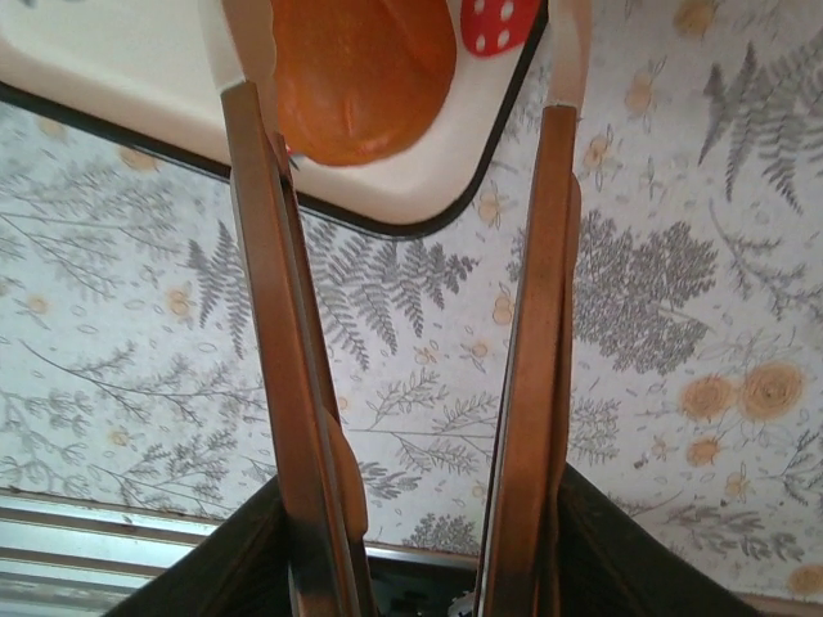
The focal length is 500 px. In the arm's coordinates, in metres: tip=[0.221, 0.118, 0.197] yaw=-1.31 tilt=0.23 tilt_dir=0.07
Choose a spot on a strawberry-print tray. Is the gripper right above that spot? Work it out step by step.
Strawberry-print tray: pixel (112, 67)
Going straight down, the gripper lands at: (404, 288)
Error right in the picture ~ -0.138 m
Error up in the picture ~ 0.114 m
Picture right, in the arm's axes = (cos(yaw), sin(yaw)) = (cos(-1.31), sin(-1.31)) = (0.258, -0.966)
Picture up, in the arm's axes = (-sin(yaw), cos(yaw)) = (0.966, 0.258)
Move = error right * picture right + error up * picture up = -0.138 * (0.258, -0.966) + 0.114 * (0.966, 0.258) = (0.075, 0.163) m
New position = tip + move = (0.221, 0.118) + (0.075, 0.163) = (0.296, 0.281) m
Distance to move = sqrt(0.075**2 + 0.163**2) = 0.179 m
Lined up (within 0.02 m)? 0.179 >= 0.02, so no
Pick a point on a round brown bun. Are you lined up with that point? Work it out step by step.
Round brown bun: pixel (364, 71)
Going straight down, the gripper lands at: (404, 288)
Error right in the picture ~ -0.015 m
Error up in the picture ~ 0.100 m
Picture right, in the arm's axes = (cos(yaw), sin(yaw)) = (cos(-1.31), sin(-1.31)) = (0.258, -0.966)
Picture up, in the arm's axes = (-sin(yaw), cos(yaw)) = (0.966, 0.258)
Move = error right * picture right + error up * picture up = -0.015 * (0.258, -0.966) + 0.100 * (0.966, 0.258) = (0.093, 0.040) m
New position = tip + move = (0.221, 0.118) + (0.093, 0.040) = (0.314, 0.158) m
Distance to move = sqrt(0.093**2 + 0.040**2) = 0.101 m
Lined up (within 0.02 m)? 0.101 >= 0.02, so no
